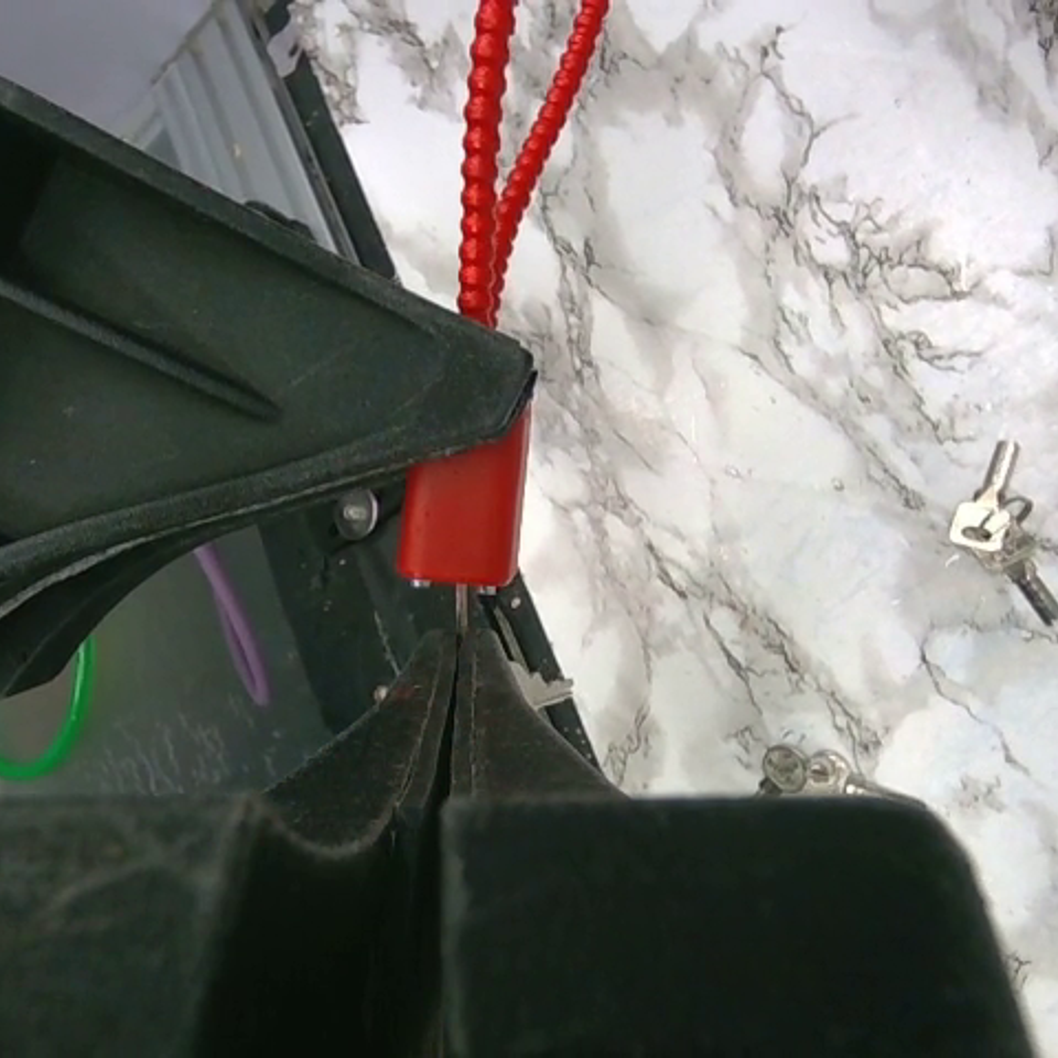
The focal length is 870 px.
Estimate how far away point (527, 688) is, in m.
0.423
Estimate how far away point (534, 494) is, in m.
0.426
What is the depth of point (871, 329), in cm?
34.6
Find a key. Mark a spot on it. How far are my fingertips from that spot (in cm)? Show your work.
Where the fingertips would meet: at (464, 648), depth ≈ 14.9 cm
Key: at (981, 523), depth ≈ 31.7 cm
Ahead = object depth - fingertip depth = 31.7 - 14.9 = 16.8 cm
Right of the fingertips ≈ 18.4 cm
Down from the fingertips ≈ -2.3 cm
Total distance = √(ahead² + right² + down²) = √(16.8² + 18.4² + (-2.3)²) = 25.0 cm
